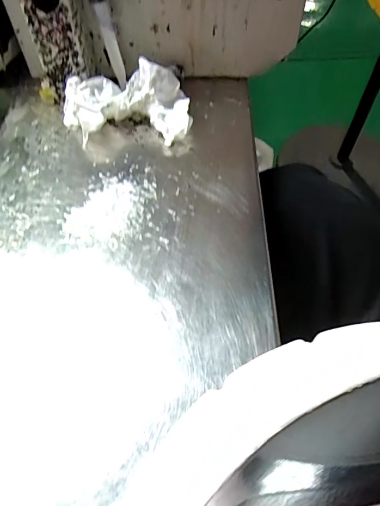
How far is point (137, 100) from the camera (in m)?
0.32
